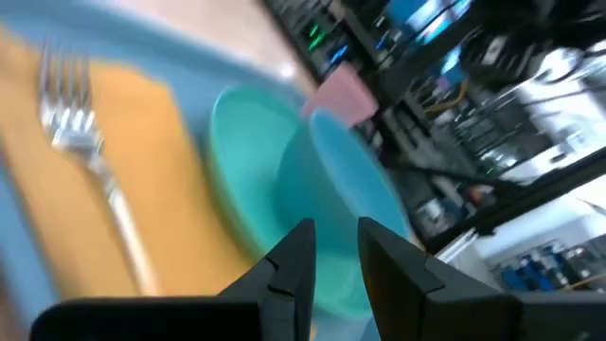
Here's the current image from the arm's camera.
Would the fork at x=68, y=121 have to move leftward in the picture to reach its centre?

no

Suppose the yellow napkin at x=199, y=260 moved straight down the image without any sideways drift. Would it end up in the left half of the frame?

yes

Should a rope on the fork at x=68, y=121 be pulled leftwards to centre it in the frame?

no

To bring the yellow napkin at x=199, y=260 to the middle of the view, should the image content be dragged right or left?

right

